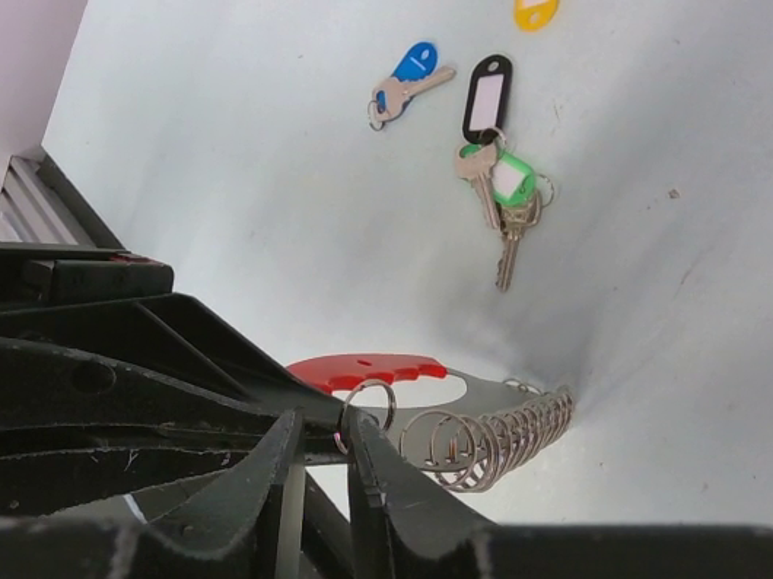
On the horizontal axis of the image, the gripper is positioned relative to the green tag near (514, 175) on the left.
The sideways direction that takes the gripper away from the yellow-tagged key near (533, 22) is left.
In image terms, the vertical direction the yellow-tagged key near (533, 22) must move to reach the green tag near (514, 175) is down.
